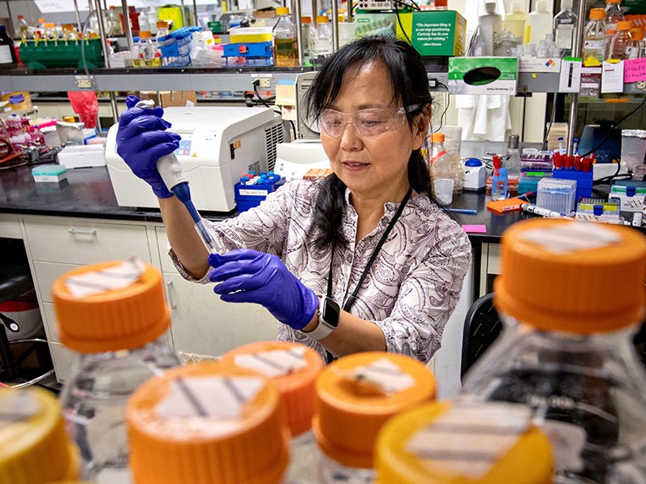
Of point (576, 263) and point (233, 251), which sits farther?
point (233, 251)

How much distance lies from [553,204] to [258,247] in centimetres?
135

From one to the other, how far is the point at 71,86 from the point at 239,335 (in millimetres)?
1616

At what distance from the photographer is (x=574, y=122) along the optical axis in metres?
2.61

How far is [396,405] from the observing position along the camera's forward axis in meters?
0.44

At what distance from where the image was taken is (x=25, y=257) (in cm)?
326

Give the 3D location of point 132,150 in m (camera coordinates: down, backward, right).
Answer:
(-0.22, -1.41, -0.45)

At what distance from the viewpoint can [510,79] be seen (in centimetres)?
236

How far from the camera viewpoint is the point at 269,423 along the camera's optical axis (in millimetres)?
385

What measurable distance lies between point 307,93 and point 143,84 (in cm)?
170

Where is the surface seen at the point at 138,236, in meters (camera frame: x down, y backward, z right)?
(-0.03, -2.74, -0.84)

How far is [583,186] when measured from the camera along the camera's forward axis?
253 cm

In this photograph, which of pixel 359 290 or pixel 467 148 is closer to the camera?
pixel 359 290

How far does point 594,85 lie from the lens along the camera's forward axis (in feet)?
7.71

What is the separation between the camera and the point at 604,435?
0.53m

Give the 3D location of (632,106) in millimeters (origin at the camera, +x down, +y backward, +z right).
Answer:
(-1060, -4692, 2422)

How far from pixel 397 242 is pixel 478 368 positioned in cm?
101

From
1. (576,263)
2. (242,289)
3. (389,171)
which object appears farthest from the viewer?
(389,171)

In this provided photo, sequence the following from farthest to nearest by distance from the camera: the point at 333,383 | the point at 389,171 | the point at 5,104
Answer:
1. the point at 5,104
2. the point at 389,171
3. the point at 333,383

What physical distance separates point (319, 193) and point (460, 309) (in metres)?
1.03

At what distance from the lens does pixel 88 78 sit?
3119mm

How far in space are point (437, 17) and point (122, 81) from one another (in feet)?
5.25

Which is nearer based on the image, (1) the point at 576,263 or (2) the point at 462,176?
(1) the point at 576,263
